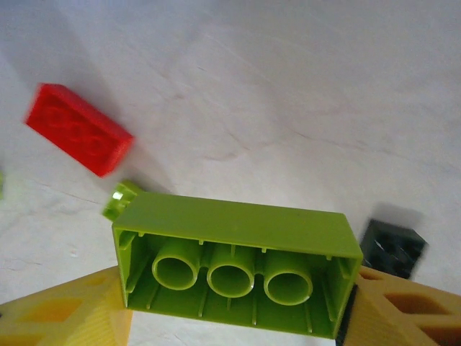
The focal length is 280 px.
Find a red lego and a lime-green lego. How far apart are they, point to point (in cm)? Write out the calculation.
Red lego: pixel (61, 115), depth ≈ 18.5 cm
Lime-green lego: pixel (276, 268), depth ≈ 7.7 cm
Offset in the image plane ≈ 13.8 cm
Depth offset = 18.5 - 7.7 = 10.8 cm
Total distance = sqrt(offset in the image plane^2 + depth offset^2) = sqrt(13.8^2 + 10.8^2) = 17.5 cm
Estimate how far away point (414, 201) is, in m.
0.189
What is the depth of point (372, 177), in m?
0.189
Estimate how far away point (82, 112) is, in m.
0.180
